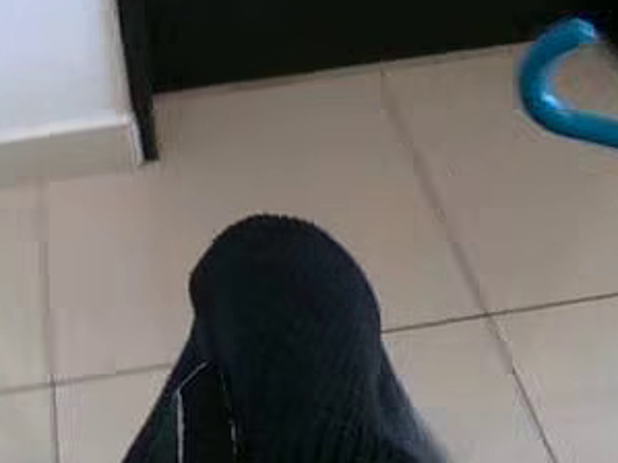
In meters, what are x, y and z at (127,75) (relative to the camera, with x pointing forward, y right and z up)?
(1.146, -0.250, 0.214)

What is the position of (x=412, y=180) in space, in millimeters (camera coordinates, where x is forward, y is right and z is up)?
(1244, 143, 71)

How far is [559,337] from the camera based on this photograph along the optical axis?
108.9 centimetres

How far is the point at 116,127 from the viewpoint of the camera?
1.188 meters

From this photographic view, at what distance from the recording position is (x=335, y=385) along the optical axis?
3.21 inches

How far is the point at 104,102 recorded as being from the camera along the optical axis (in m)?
1.172

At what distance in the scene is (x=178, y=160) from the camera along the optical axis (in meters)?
1.249

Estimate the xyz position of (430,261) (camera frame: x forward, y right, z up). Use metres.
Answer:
(1.146, 0.157, -0.041)

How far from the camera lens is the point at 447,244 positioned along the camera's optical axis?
46.05 inches

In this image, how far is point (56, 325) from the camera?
3.464 feet

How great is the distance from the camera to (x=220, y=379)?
84 mm

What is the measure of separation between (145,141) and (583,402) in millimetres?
677

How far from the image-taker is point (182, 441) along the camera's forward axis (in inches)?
2.90

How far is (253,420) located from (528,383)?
101.0 cm
